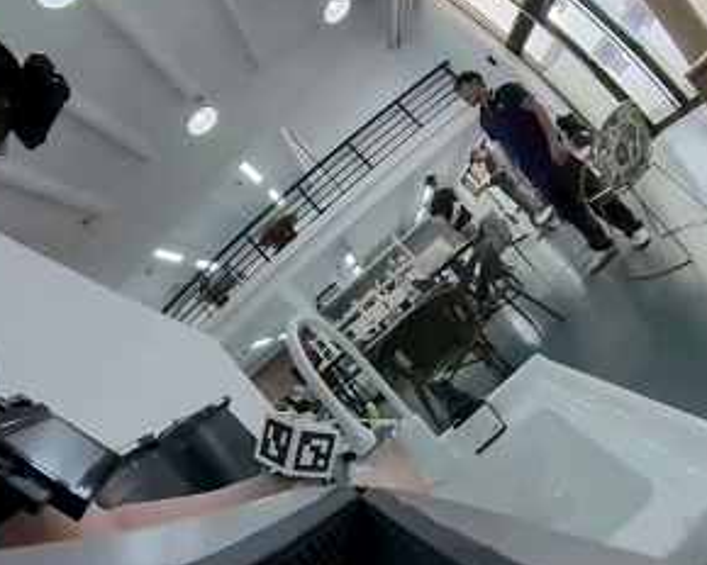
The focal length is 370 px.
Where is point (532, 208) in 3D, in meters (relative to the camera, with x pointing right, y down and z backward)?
(2.420, -1.029, -4.666)

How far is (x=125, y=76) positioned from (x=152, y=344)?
12.150ft

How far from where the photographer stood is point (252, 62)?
549.4 cm

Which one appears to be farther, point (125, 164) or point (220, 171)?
point (220, 171)

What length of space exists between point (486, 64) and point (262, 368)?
19.618 feet

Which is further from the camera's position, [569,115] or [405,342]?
[569,115]

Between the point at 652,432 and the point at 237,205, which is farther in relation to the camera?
the point at 237,205

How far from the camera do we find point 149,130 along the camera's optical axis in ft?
16.52

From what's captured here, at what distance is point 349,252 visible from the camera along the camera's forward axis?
20.832 ft

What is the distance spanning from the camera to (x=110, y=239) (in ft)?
17.88

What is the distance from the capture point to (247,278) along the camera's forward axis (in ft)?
19.39

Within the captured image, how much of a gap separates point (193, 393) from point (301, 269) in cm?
325.4

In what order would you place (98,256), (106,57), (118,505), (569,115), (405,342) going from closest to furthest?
(118,505)
(405,342)
(106,57)
(569,115)
(98,256)

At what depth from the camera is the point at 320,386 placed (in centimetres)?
39.8

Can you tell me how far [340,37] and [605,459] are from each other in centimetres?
705.2

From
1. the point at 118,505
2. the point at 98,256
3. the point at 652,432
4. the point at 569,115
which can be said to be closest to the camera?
the point at 652,432

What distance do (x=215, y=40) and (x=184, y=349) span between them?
437.2cm

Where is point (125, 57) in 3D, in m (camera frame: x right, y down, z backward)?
(-2.930, -2.929, -3.955)

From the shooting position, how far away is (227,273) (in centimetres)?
606.6

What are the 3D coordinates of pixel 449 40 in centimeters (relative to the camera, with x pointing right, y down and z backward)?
(154.7, -399.4, -537.4)

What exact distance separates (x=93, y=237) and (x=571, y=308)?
254.72 inches

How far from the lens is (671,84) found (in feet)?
10.04

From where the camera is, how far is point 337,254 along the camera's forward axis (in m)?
6.28
